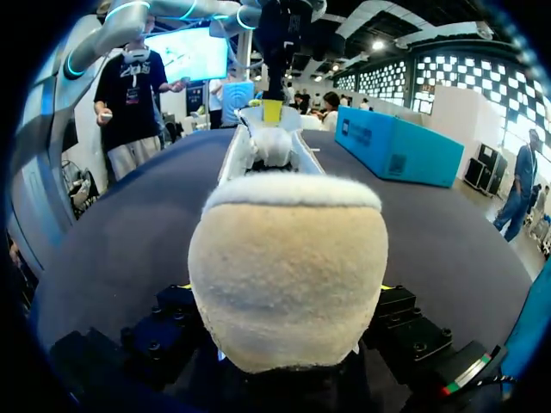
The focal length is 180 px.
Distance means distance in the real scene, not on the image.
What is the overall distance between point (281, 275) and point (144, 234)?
22.5cm

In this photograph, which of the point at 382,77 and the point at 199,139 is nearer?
the point at 199,139

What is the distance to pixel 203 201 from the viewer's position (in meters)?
0.247

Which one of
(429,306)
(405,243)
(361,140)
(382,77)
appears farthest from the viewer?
(382,77)

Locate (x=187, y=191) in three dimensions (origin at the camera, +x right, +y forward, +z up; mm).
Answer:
(-169, 271, 34)

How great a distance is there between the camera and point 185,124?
347.8cm

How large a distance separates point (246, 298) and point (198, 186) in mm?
288

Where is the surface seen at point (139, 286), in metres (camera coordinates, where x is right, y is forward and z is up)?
(-0.142, 0.120, -0.073)

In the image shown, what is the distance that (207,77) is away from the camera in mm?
1229

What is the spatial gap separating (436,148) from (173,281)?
0.551 meters

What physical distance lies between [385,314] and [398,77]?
6873 millimetres

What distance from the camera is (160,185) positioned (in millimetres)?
288

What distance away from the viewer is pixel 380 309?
6.3 cm

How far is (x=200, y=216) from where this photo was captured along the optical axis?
218 mm

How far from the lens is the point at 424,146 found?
0.314 meters

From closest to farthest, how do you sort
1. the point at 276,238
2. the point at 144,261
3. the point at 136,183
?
the point at 276,238, the point at 144,261, the point at 136,183

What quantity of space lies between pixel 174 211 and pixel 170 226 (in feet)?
0.120

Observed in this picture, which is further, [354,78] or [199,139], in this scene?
[354,78]

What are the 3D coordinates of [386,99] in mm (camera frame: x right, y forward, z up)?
(3370, 4639, 3834)

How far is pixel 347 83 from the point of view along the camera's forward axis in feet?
17.484

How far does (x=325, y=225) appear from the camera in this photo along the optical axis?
0.048 m

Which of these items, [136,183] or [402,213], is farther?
[136,183]

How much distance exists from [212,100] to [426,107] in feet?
18.422
